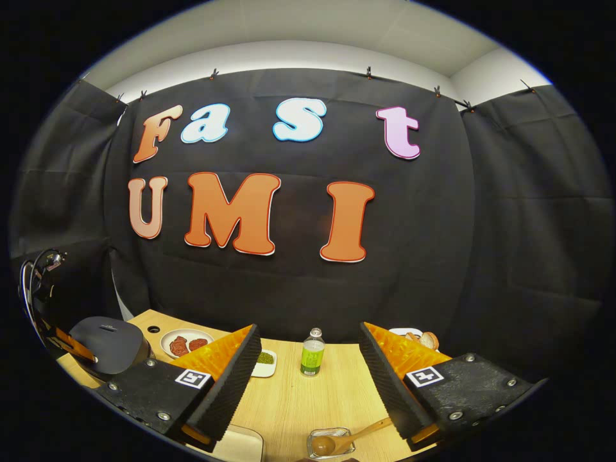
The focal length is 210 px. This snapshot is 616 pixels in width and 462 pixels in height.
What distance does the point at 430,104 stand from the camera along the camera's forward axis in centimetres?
71.5

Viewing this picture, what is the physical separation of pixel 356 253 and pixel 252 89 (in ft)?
2.86

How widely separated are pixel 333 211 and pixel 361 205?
9.9 cm

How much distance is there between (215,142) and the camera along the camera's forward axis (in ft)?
2.16

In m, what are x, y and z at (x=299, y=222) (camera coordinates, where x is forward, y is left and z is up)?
(0.680, 0.029, 0.030)

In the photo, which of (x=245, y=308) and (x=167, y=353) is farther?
(x=245, y=308)

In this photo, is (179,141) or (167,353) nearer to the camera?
(167,353)

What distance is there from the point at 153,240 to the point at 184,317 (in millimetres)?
396

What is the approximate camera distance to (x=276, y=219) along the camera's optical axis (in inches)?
26.73

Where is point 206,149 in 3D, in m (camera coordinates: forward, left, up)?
(0.659, 0.381, 0.354)

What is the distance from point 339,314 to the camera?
693 millimetres

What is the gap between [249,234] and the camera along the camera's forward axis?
2.225 feet

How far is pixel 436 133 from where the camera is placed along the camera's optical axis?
711 millimetres

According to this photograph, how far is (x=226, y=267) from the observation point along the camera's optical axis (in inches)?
27.05

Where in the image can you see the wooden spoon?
(346, 440)

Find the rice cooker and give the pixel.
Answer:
[108,344]

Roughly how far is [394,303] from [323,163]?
0.64m

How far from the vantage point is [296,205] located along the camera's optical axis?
2.225 ft

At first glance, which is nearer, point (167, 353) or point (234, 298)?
point (167, 353)
